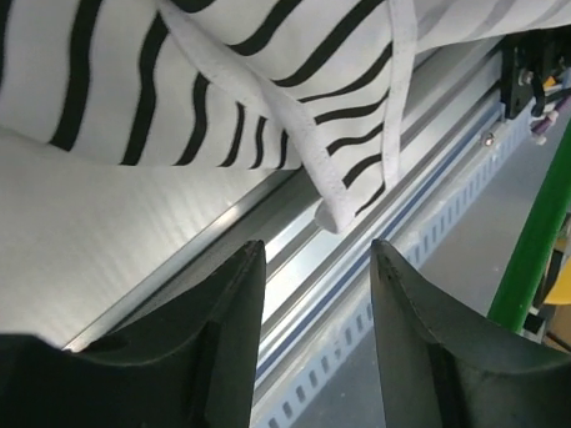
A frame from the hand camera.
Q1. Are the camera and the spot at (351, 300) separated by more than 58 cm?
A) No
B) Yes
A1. A) No

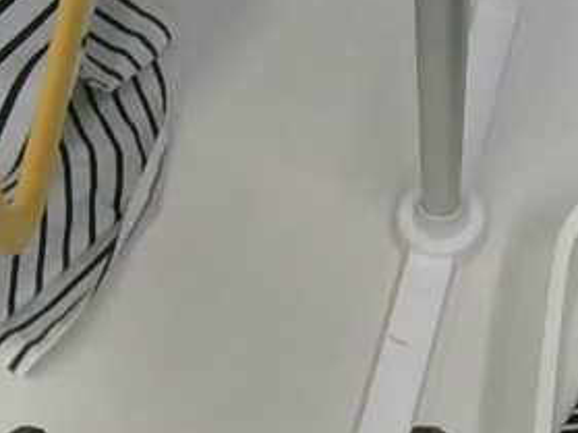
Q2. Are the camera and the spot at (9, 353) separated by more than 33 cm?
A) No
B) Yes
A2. B) Yes

